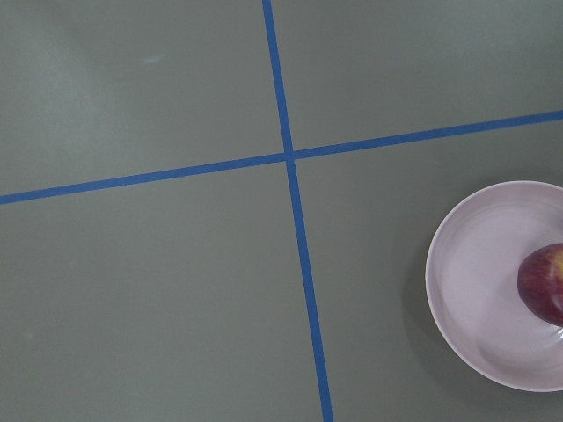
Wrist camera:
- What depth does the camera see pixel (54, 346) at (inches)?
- 17.4 in
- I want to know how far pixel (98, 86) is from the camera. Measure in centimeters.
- 48.7 cm
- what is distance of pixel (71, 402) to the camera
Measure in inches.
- 17.0 in
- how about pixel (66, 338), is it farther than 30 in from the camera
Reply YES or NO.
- NO
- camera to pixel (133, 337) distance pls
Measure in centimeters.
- 43.8 cm
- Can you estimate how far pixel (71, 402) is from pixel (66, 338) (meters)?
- 0.066 m
